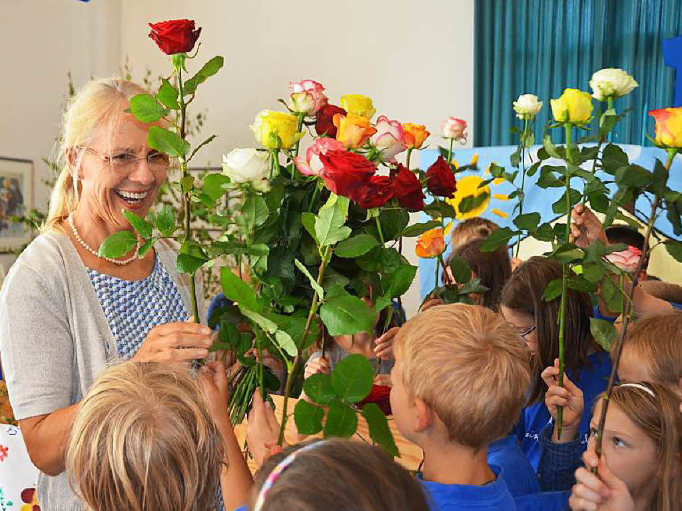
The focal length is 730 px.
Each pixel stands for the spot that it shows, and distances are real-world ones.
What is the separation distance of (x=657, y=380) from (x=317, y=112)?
36.9 inches

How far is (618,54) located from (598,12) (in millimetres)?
269

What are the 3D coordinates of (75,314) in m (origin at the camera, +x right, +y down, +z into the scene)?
(-0.47, 0.11, 1.30)

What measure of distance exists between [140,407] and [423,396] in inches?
18.3

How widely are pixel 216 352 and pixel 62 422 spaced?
274 millimetres

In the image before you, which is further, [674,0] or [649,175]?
[674,0]

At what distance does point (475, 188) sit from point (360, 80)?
7.69ft

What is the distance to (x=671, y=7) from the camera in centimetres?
401

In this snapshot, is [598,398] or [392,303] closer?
[392,303]

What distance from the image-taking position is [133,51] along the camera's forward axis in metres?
5.80

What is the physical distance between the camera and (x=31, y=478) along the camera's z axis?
5.79 feet

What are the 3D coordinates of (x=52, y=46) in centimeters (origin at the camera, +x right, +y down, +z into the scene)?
(-202, -146, 511)

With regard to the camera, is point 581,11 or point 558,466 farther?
point 581,11

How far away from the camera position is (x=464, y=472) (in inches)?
47.3

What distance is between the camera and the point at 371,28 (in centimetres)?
492

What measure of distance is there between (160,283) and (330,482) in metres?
0.92

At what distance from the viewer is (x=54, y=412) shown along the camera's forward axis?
1.21 metres

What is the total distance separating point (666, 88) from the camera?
403cm

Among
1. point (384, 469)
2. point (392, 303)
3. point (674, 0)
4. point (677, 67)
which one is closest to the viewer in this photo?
point (384, 469)

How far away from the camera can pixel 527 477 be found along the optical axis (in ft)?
4.86

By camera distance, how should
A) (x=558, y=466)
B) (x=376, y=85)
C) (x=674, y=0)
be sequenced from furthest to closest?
(x=376, y=85) → (x=674, y=0) → (x=558, y=466)

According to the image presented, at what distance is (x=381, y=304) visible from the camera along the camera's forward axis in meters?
1.07

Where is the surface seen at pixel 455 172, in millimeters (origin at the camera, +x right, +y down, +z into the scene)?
(270, -196, 1714)
